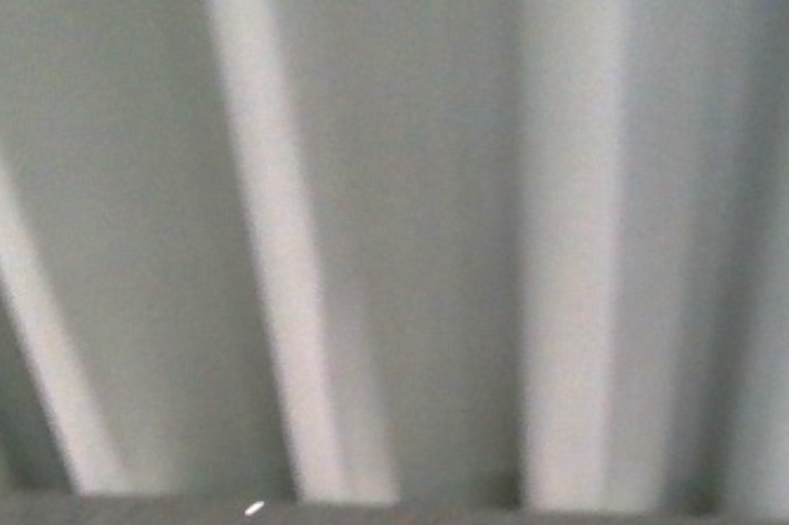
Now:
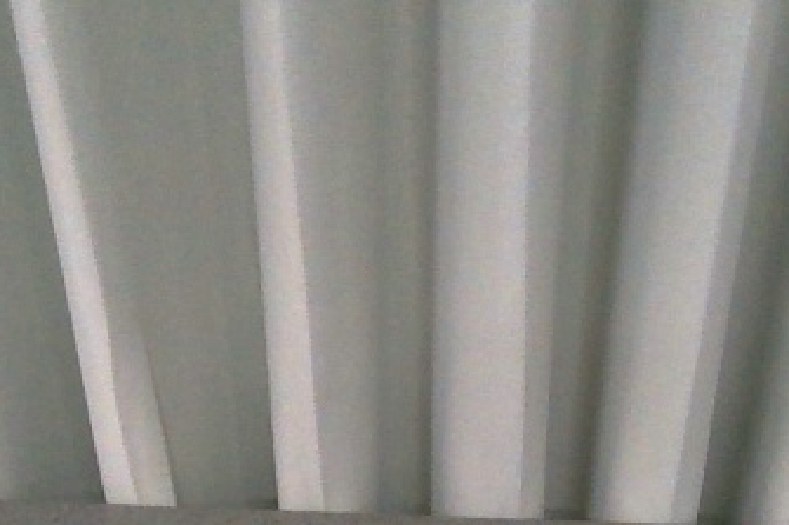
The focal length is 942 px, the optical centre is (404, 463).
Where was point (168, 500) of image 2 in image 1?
[387, 499]
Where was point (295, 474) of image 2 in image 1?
[564, 461]
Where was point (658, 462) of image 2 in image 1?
out of view
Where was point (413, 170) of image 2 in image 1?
[772, 15]
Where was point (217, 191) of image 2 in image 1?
[465, 67]
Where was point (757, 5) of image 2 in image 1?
out of view
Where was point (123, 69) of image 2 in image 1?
out of view
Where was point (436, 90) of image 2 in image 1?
out of view
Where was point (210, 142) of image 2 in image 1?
out of view
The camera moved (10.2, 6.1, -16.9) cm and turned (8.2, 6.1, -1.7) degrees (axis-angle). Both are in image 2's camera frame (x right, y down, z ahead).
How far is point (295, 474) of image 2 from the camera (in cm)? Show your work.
Same point in image 1: (564, 461)
Lens distortion: small
Corrected for the turn = (564, 461) rotated by (-8.2, -6.1, 1.7) degrees = (461, 599)
Shift in x = 461 - 295 = 166 px
Pixels from centre = 461 - 404 = 57 px
Depth = (focal length · move right - pixels from centre · move ahead) / shift = (942 · 10.2 - 57 · (-16.9)) / 166 = (9608.4 - (-963.3)) / 166 = 10571.7 / 166 = 63.7 cm
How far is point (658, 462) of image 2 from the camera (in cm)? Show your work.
Same point in image 1: out of view, so can't triangulate
Estimated depth ≈ 61.0 cm
